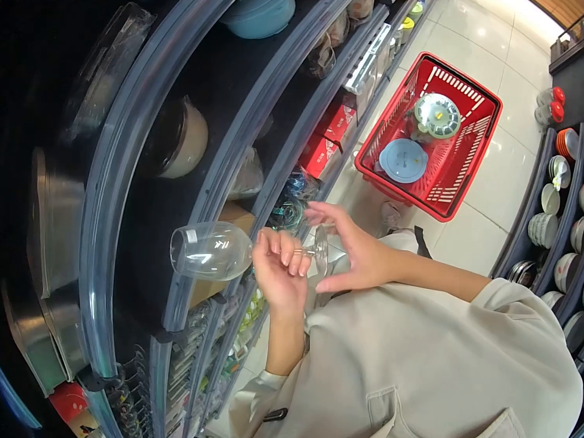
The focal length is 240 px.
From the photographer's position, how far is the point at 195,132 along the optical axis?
374 millimetres

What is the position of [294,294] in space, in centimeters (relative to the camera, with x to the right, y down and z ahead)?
(0.2, 10.0, 31.1)

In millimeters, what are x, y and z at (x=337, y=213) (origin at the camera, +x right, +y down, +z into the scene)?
(57, -7, 297)

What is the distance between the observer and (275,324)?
1.045ft

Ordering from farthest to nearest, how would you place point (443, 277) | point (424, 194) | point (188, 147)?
point (424, 194)
point (188, 147)
point (443, 277)

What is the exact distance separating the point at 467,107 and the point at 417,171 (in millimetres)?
314

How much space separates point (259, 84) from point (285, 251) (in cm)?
30.7

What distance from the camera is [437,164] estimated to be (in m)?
0.761

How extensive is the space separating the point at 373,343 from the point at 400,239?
29.6 cm

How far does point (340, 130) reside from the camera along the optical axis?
95.4 cm

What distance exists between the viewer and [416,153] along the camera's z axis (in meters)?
0.694

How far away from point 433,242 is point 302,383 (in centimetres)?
122.7

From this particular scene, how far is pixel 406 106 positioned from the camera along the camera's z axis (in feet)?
2.408

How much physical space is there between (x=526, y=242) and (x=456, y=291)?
3.842ft

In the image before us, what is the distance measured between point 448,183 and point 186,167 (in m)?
0.713

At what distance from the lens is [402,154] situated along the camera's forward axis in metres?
0.703

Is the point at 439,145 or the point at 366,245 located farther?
the point at 439,145

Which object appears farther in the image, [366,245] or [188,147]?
[188,147]

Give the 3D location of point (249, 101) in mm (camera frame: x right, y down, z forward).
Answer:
(-86, -214, 402)

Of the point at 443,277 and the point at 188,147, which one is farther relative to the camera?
the point at 188,147

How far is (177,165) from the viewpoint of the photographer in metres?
0.367

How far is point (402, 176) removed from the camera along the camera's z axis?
0.715 metres

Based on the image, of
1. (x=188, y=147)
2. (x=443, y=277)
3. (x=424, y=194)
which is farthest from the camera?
(x=424, y=194)
